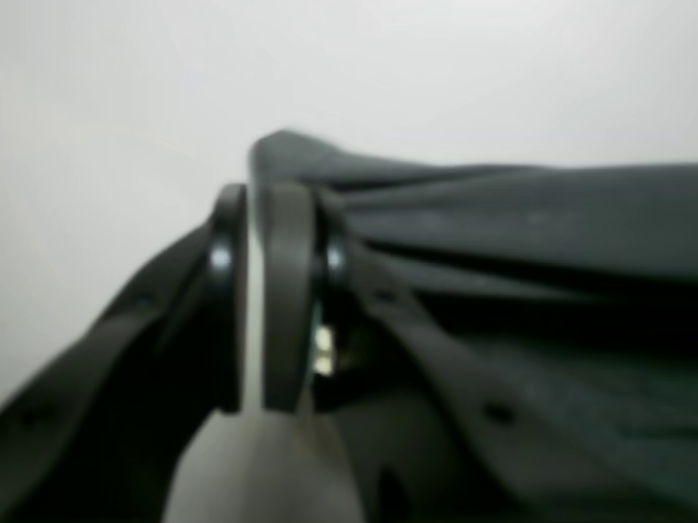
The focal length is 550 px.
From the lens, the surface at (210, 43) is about 19.9 centimeters away.
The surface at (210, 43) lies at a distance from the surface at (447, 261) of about 11.8 centimeters.
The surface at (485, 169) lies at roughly 18.1 centimeters from the camera.
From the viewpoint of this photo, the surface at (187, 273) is 9.1 centimeters away.
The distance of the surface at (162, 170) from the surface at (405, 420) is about 17.3 centimeters.
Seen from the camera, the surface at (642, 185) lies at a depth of 16.9 centimeters.
